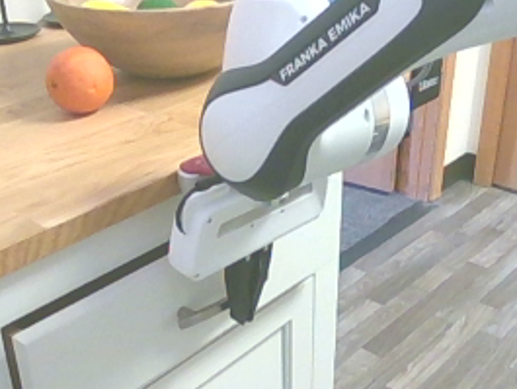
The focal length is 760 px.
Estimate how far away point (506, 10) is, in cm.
43.7
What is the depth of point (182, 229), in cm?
68.3
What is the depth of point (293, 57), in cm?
50.6
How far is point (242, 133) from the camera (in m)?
0.540
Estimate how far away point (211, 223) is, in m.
0.685
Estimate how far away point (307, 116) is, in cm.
51.0
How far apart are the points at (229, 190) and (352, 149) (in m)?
0.157
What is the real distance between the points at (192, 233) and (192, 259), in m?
0.025
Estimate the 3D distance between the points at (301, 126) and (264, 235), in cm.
25.4
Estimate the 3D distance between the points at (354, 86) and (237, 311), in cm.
38.2
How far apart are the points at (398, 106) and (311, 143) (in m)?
0.120
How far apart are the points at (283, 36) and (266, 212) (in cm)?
18.6
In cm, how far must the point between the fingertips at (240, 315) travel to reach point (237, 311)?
1.4
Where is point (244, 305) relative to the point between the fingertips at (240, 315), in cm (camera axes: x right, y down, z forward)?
0.5, -1.3, -2.5
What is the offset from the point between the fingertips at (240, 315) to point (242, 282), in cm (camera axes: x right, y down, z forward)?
0.3, -3.9, -4.7
